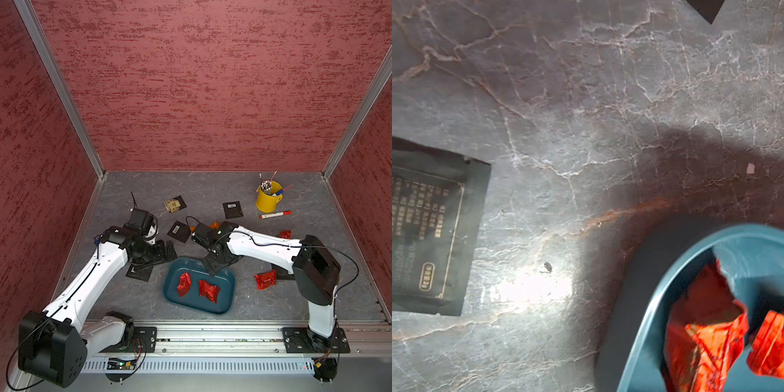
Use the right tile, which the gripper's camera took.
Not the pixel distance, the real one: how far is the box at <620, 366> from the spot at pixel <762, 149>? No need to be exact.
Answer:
16 cm
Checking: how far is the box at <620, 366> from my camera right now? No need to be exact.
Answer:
15 cm
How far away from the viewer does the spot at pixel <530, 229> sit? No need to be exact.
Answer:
19 cm
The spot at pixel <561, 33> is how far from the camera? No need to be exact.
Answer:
18 cm
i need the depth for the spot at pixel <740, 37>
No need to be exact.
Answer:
19 cm
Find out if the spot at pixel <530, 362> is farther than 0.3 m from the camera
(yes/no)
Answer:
No
